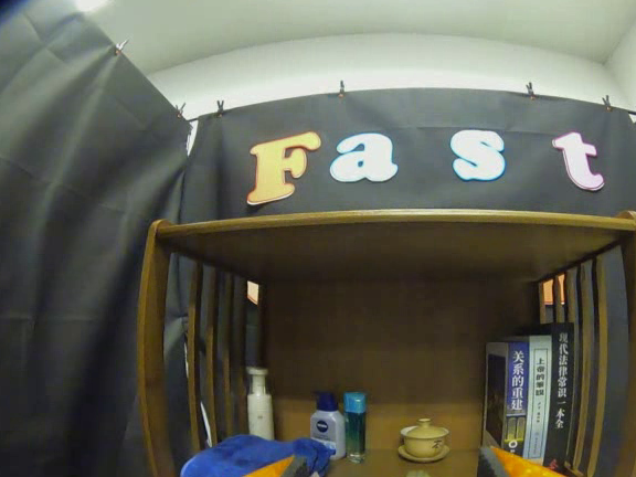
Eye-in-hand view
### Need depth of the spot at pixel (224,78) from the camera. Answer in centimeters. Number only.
208.2

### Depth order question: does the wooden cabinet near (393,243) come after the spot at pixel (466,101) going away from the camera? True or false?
False

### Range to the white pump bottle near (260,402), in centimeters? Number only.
56.7

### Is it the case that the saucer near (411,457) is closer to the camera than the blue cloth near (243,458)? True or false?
False

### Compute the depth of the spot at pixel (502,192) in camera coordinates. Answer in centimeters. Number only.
126.5

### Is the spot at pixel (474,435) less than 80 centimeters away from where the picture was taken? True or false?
True

